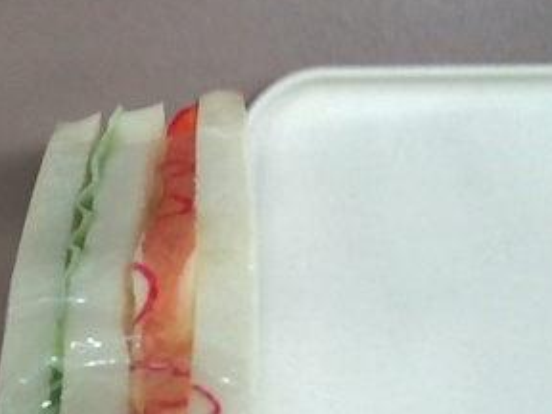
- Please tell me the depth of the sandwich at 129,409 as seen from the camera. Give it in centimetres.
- 13.1 cm
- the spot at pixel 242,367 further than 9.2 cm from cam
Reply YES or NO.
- YES
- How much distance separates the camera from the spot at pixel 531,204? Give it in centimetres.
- 30.7 cm
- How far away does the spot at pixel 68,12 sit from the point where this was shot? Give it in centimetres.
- 28.7 cm
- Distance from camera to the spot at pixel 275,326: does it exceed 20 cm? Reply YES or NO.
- YES
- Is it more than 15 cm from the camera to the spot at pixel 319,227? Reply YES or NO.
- YES
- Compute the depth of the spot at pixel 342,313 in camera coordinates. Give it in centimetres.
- 30.8 cm
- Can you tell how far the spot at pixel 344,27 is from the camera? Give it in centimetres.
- 29.3 cm
